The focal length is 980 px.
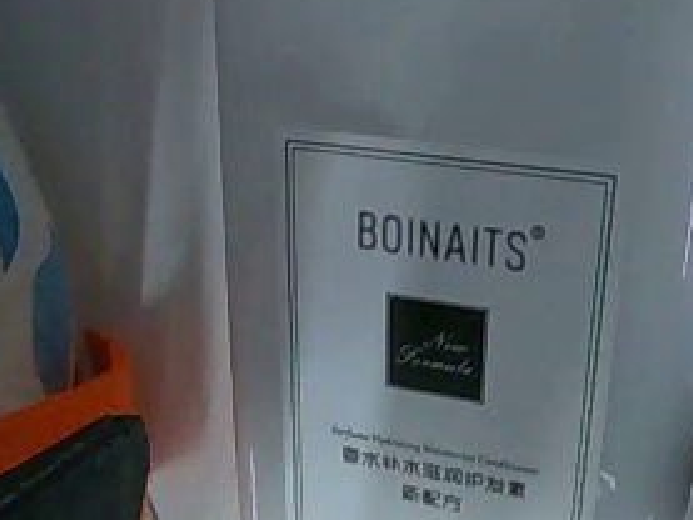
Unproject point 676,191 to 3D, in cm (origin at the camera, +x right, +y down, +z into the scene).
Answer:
(4.2, -0.9, 12.2)

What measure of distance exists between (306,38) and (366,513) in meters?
0.072

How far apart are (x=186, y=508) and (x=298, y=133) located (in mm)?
121

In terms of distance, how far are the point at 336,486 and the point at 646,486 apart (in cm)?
4.8

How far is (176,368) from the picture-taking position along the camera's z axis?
216 millimetres

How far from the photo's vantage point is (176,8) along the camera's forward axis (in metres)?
0.189

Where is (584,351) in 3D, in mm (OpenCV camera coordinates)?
(32, 12, 131)

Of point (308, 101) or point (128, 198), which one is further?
point (128, 198)

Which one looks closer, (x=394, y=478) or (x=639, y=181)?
(x=639, y=181)

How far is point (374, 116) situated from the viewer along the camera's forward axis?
133 mm

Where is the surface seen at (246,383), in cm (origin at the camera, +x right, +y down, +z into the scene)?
(-1.5, 2.0, 15.5)

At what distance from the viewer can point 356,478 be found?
151 mm

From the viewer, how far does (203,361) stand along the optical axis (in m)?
0.213

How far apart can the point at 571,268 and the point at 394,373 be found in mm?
31

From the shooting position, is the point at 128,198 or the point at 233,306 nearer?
the point at 233,306

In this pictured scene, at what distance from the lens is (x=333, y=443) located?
15.1cm

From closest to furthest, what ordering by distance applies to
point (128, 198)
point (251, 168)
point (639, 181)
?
point (639, 181), point (251, 168), point (128, 198)

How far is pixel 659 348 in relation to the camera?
0.423 ft

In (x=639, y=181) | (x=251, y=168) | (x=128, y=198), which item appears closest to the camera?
(x=639, y=181)

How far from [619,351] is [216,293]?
0.100 m

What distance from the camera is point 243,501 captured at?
16.4 cm

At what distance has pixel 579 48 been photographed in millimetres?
121
